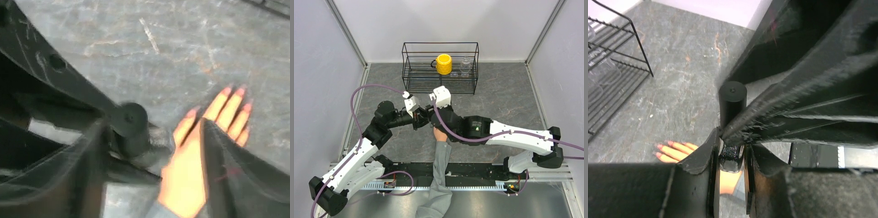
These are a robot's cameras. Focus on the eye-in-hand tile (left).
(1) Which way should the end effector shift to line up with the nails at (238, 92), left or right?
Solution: right
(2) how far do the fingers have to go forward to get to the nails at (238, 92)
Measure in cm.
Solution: 19.7
